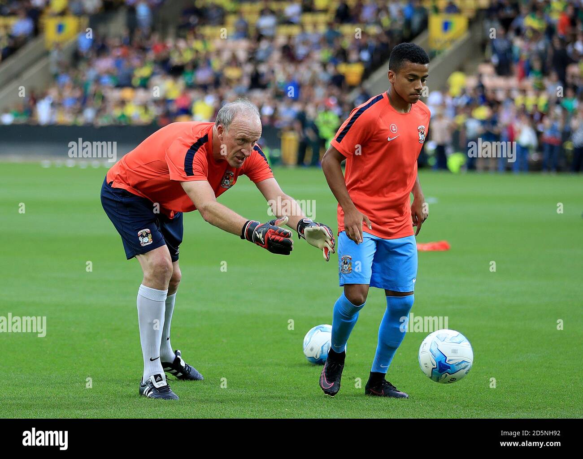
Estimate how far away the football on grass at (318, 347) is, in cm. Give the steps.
Edge pixels: (317, 325), (317, 365)
Actual size ≈ 30.3 cm
Apparent size = 365 − 325 = 40 px
Focal length ≈ 970 px
Depth = focal length × actual size / apparent size = 970 × 30.3 / 40 = 734.8 cm
